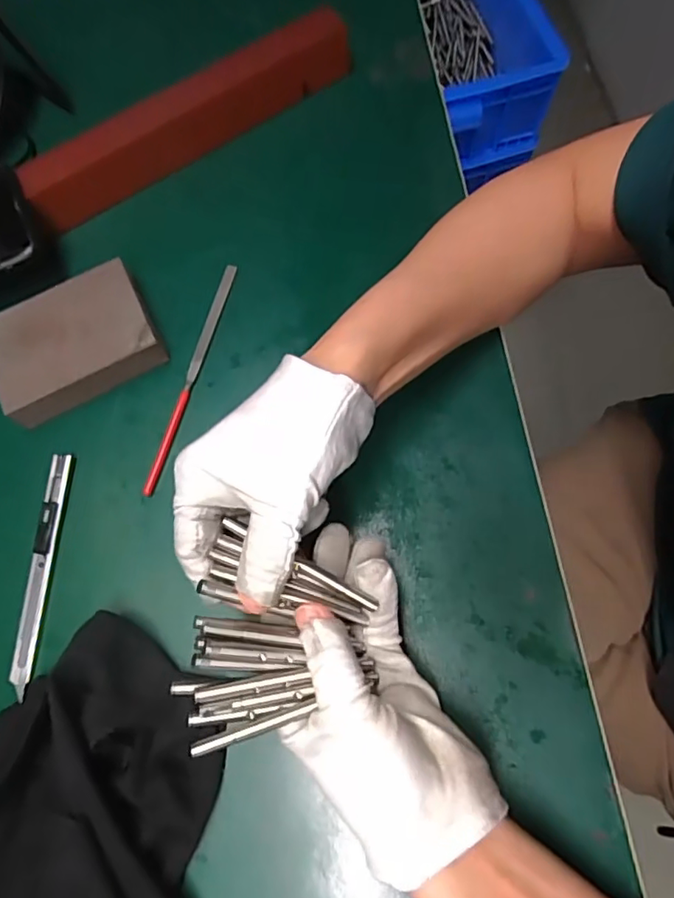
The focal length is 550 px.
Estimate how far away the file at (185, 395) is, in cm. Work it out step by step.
Edge pixels: (233, 264), (146, 496)
Actual size across the line of sight ≈ 15.2 cm
Apparent size = √((233 - 146)² + (496 - 264)²) = 248 px
Distance = focal length · actual size / apparent size = 550 · 15.2 / 248 = 33.7 cm
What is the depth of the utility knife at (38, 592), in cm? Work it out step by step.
Edge pixels: (63, 454), (16, 697)
Actual size across the line of sight ≈ 13.9 cm
Apparent size = √((63 - 16)² + (697 - 454)²) = 248 px
Distance = focal length · actual size / apparent size = 550 · 13.9 / 248 = 30.8 cm
